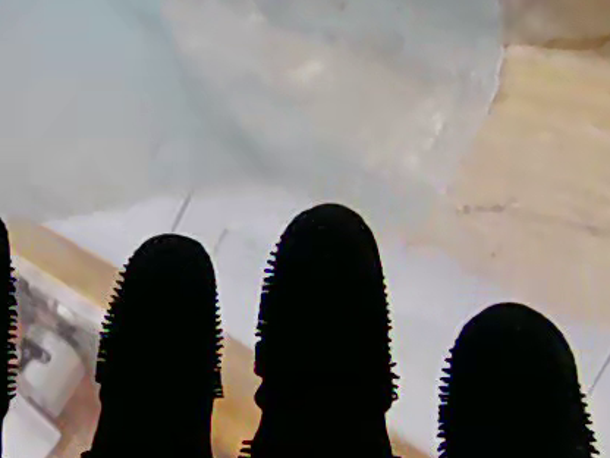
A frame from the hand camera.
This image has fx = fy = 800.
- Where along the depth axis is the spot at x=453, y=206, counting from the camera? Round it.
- 17 in.
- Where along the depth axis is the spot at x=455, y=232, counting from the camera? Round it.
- 19 in.
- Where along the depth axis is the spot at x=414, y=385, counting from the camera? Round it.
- 23 in.
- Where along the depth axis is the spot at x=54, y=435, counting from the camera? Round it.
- 27 in.
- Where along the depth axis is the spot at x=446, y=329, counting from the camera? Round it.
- 23 in.
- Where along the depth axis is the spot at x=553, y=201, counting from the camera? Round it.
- 13 in.
